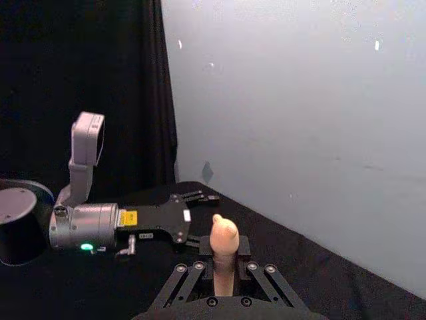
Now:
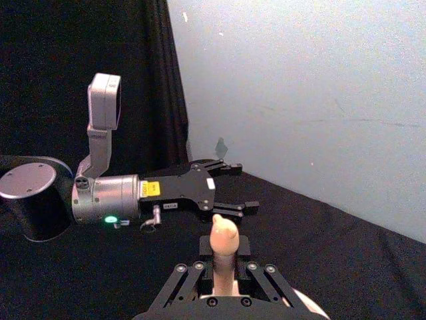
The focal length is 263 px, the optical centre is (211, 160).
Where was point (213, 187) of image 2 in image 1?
[189, 219]
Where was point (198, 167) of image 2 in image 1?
[176, 197]
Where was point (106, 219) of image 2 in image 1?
[82, 246]
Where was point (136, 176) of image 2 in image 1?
[115, 204]
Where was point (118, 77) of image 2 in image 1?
[102, 117]
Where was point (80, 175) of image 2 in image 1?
[60, 203]
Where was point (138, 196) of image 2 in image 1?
[115, 225]
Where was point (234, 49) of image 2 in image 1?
[223, 80]
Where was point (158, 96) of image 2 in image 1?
[150, 117]
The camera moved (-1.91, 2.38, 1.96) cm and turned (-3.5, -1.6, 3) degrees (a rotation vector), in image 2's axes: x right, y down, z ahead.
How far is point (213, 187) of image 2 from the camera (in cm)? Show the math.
Same point in image 1: (189, 219)
Lens distortion: small
Without the rotation = (189, 219) rotated by (3.5, 1.6, -3) degrees = (199, 203)
Parallax in y = 203 - 187 = 16 px
Pixels from centre = 203 - 160 = 43 px
Depth = (focal length · move down - pixels from centre · move ahead) / parallax = (263 · 2.38 - 43 · 1.96) / 16 = (625.94 - 84.28) / 16 = 541.66 / 16 = 33.9 cm
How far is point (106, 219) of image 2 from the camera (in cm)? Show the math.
Same point in image 1: (82, 246)
Lens distortion: small
Without the rotation = (82, 246) rotated by (3.5, 1.6, -3) degrees = (97, 234)
Parallax in y = 234 - 219 = 15 px
Pixels from centre = 234 - 160 = 74 px
Depth = (focal length · move down - pixels from centre · move ahead) / parallax = (263 · 2.38 - 74 · 1.96) / 15 = (625.94 - 145.04) / 15 = 480.9 / 15 = 32.1 cm
